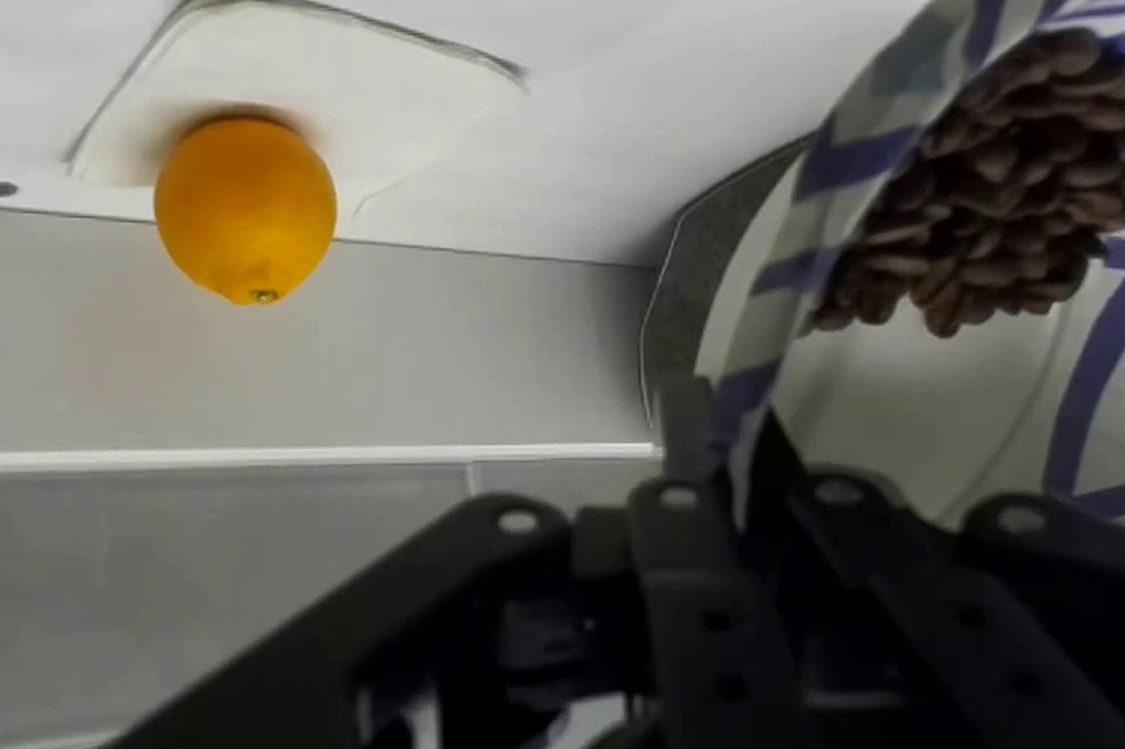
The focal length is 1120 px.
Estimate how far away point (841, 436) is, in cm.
19.0
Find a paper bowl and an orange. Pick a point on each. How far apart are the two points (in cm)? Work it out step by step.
Paper bowl: pixel (1089, 402), depth ≈ 19.1 cm
Orange: pixel (244, 194), depth ≈ 37.8 cm
Offset in the image plane ≈ 19.6 cm
Depth offset = 37.8 - 19.1 = 18.7 cm
Distance = sqrt(offset in the image plane^2 + depth offset^2) = sqrt(19.6^2 + 18.7^2) = 27.1 cm
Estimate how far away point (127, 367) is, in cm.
43.7
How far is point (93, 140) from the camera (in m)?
0.391
